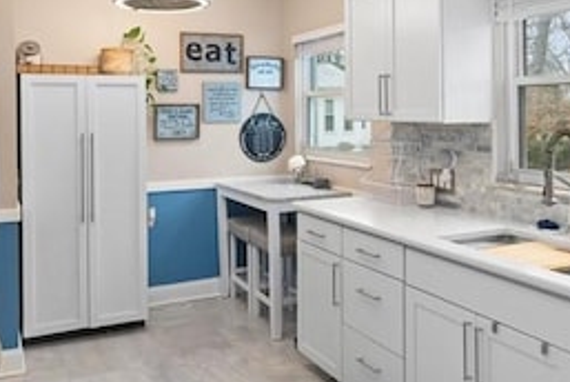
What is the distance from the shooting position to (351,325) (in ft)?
9.54

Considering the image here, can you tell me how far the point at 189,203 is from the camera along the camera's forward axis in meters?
4.53

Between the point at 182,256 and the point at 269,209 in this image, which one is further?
the point at 182,256

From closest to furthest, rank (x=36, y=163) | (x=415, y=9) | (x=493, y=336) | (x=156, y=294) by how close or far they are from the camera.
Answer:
1. (x=493, y=336)
2. (x=415, y=9)
3. (x=36, y=163)
4. (x=156, y=294)

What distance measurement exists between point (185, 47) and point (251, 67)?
1.98 feet

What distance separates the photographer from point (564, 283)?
1.84 metres

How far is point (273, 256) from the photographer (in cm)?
375

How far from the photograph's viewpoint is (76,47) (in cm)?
408

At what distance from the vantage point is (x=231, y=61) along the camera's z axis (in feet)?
15.4

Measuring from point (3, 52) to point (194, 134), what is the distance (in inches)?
67.3

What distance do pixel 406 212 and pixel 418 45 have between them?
0.87 m

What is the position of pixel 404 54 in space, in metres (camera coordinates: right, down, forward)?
(0.61, -0.72, 2.96)

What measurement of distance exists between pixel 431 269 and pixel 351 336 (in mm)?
710

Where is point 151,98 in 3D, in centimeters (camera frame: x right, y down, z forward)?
(-105, -74, 438)

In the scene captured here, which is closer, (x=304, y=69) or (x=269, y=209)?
(x=269, y=209)

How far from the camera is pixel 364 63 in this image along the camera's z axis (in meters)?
3.28

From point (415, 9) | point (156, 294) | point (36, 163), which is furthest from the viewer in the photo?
point (156, 294)

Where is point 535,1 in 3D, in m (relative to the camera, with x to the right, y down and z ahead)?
(1.17, -0.90, 2.69)

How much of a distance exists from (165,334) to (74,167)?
1227 millimetres

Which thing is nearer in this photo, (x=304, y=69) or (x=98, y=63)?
(x=98, y=63)

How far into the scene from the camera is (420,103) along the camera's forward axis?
2.89 metres

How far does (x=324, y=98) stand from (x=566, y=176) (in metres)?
2.31

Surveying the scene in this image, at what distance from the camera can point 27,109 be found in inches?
134
